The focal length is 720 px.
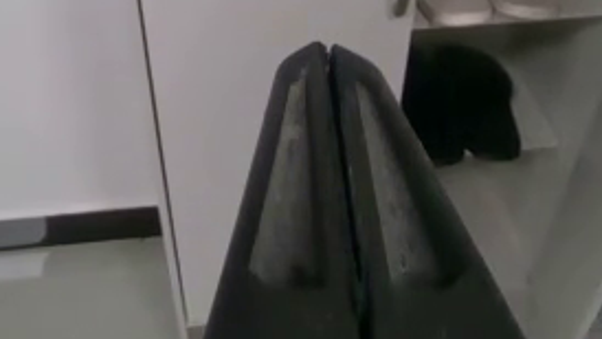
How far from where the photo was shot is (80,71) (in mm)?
1003

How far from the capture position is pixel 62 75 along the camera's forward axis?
3.286 feet

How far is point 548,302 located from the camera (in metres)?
1.081

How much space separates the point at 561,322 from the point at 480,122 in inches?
12.50

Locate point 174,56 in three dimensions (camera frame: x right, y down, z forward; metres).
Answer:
(-0.128, -0.115, 0.712)

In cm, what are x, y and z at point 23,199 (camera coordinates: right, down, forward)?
(-45.9, 4.8, 117.1)

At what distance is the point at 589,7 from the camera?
2.569 feet

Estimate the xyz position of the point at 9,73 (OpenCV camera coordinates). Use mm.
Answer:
(-412, -135, 986)

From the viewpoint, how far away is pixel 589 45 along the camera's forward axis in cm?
86.2

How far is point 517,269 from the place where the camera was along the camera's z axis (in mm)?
1120

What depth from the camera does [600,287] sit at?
931 mm

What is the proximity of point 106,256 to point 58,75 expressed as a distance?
1.214 feet

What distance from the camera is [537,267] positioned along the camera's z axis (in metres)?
1.095

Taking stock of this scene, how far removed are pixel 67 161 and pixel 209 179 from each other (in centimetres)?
36.3

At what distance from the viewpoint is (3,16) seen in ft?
3.008

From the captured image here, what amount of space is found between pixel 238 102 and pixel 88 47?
0.312m
